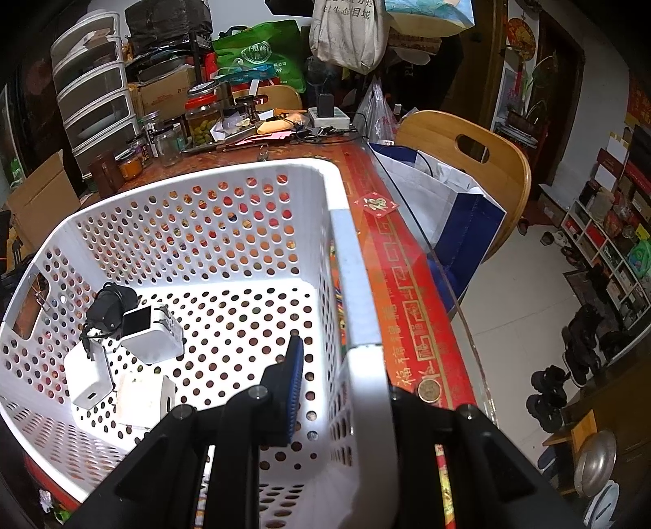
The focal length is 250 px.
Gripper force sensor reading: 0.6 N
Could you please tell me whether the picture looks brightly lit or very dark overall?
Fairly brightly lit
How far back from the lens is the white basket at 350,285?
91 mm from the camera.
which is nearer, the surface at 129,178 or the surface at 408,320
The surface at 408,320 is the nearer one.
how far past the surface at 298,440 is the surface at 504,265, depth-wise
Roughly 1178 mm farther from the camera.
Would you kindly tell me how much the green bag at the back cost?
Can't tell from the photo
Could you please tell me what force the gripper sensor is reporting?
The gripper force sensor is reporting 0.6 N.
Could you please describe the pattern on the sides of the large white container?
Rows of small round holes
